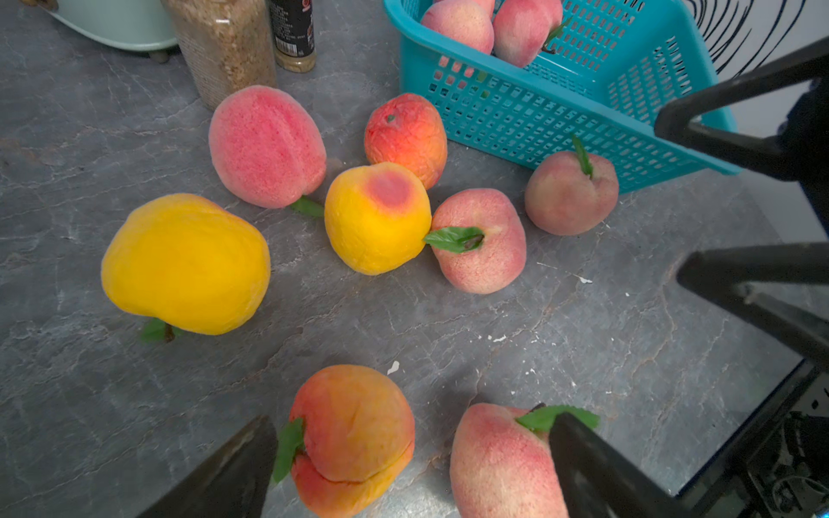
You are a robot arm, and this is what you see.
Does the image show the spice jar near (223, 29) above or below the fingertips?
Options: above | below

above

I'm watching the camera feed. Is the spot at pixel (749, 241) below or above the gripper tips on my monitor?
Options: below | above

above

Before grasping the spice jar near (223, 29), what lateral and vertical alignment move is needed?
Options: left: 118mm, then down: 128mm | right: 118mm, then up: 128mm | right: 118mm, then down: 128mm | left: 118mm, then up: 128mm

left: 118mm, then up: 128mm

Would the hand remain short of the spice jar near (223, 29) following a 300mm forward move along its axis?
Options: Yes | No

No

